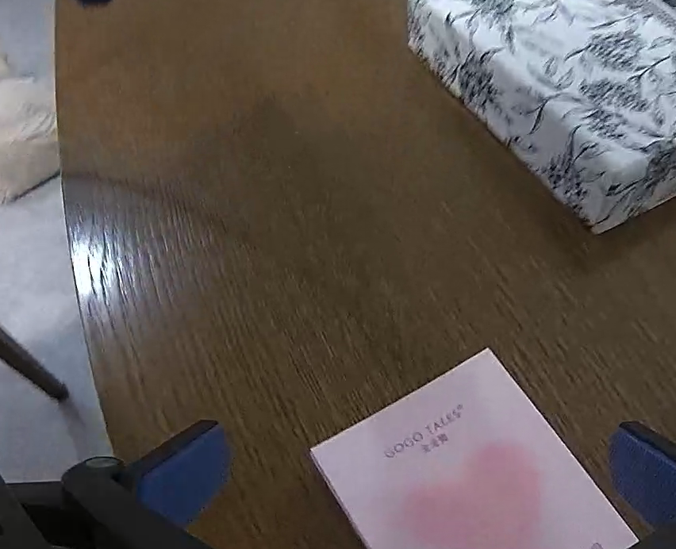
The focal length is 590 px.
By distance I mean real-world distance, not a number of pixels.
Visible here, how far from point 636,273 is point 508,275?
0.049 m

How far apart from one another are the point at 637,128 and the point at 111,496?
0.206 metres

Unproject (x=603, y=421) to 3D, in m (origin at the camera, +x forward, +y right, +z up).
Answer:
(0.162, 0.080, -0.045)

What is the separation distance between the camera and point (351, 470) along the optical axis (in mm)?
157

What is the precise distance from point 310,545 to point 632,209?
16.8cm

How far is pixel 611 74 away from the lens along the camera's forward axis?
0.707 feet

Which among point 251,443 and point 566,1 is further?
point 566,1

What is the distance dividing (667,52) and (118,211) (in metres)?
0.251

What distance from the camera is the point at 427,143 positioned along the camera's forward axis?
24.4 cm

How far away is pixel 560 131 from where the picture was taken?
0.206 metres

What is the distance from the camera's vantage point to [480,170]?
0.761 feet

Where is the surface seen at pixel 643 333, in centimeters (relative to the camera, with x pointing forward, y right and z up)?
(17.8, 10.2, -1.9)

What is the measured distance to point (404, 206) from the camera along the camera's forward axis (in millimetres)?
222

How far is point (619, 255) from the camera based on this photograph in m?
0.200

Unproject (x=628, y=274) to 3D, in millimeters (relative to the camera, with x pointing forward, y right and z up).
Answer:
(194, 105, 1)

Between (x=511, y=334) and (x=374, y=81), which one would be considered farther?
(x=374, y=81)

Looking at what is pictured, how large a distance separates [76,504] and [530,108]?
0.205 m

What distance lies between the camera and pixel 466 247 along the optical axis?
0.207m

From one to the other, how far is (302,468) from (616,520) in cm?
9.2

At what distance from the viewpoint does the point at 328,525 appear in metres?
0.158

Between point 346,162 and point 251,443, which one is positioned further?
point 346,162
